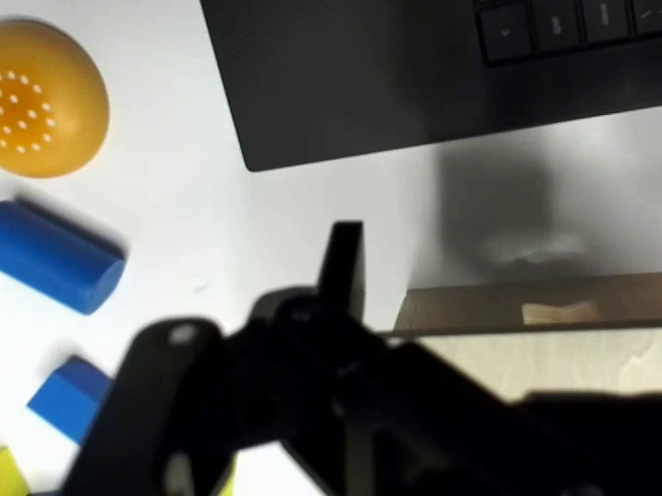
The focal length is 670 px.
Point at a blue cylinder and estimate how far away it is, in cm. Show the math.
Location: (31, 246)
Edge pixels: (28, 286), (61, 225)
Span in the image = sqrt((61 - 28)^2 + (286 - 225)^2) = 69 px
Real span: about 2.9 cm
Distance = focal length * real span / span in the image = 670 * 2.9 / 69 = 28.2 cm
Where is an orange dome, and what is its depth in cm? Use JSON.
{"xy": [31, 105], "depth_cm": 28.2}
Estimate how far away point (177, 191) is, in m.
0.305
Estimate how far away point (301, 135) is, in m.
0.278
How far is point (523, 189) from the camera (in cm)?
28.4
